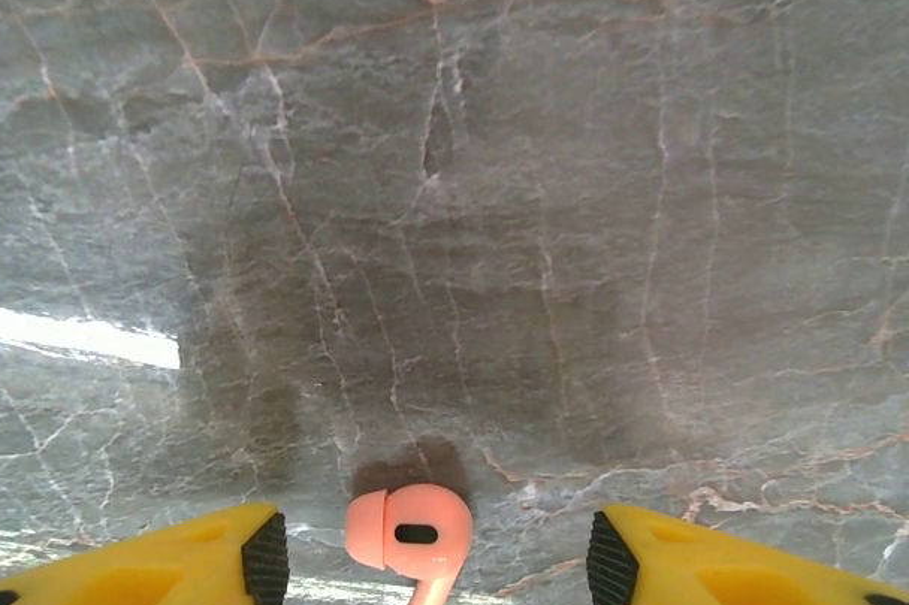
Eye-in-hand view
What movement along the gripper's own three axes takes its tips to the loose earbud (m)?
left by 0.005 m; down by 0.002 m; forward by 0.001 m
